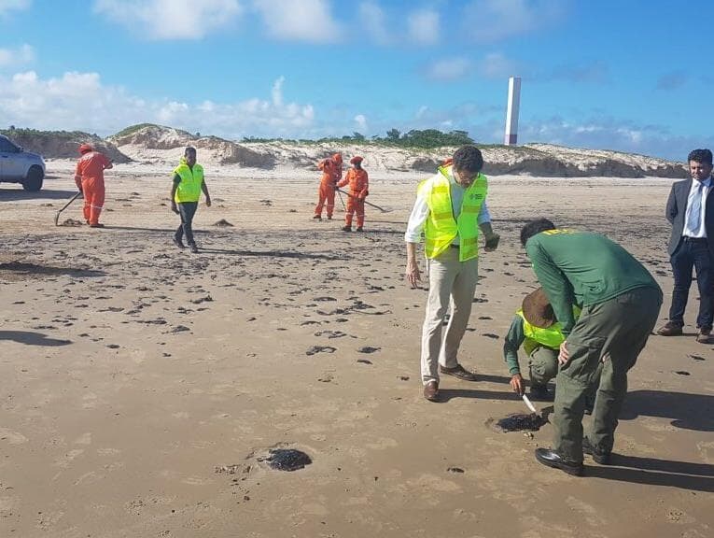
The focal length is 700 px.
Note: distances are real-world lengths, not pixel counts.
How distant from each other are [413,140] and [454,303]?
136 ft

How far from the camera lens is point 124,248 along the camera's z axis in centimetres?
1120

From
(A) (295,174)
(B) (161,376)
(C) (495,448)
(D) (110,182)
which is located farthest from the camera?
(A) (295,174)

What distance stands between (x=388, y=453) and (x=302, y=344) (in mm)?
2214

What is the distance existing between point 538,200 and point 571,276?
21945 mm

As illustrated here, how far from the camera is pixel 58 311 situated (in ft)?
23.2

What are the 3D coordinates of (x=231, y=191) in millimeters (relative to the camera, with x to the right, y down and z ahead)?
(-4151, -2556, 23078)

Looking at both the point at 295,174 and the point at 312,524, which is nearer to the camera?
the point at 312,524

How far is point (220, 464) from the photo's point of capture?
158 inches

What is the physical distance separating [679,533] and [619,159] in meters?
49.9

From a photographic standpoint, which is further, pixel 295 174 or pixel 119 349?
pixel 295 174

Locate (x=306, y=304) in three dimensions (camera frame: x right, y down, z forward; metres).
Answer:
(-0.57, 0.39, 7.84)

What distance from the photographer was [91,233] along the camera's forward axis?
42.6 ft

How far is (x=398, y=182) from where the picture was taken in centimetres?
3064

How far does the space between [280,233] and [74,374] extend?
8846 millimetres

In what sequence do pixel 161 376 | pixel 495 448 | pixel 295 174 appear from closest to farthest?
pixel 495 448
pixel 161 376
pixel 295 174

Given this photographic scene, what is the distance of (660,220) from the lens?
65.7 feet

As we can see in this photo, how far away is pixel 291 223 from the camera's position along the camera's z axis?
1571 cm

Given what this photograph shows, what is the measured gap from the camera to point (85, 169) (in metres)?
14.1

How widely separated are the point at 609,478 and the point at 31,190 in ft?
65.9

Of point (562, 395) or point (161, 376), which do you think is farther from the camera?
point (161, 376)

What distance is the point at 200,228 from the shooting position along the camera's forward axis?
14.3 m

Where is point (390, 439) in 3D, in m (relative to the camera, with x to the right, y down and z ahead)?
(0.21, 1.09, 4.43)
